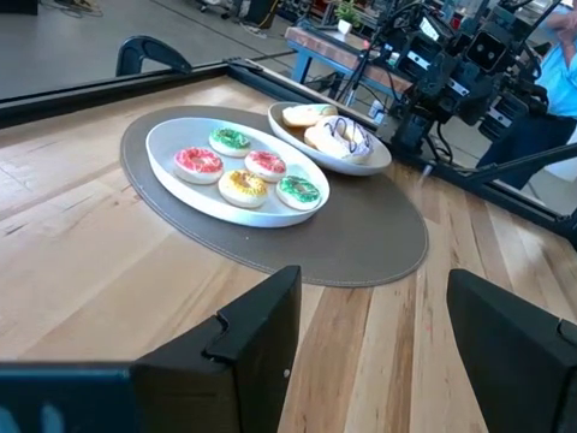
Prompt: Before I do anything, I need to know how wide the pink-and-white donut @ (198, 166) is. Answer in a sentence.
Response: Measured across, the pink-and-white donut @ (198, 166) comes to 47 millimetres.

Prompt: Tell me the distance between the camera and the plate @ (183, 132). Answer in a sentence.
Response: The plate @ (183, 132) sits 450 millimetres from the camera.

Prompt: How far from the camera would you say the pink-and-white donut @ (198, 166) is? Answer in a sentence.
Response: The pink-and-white donut @ (198, 166) sits 395 millimetres from the camera.

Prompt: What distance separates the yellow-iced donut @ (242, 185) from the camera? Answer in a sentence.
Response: The distance from the camera to the yellow-iced donut @ (242, 185) is 403 millimetres.

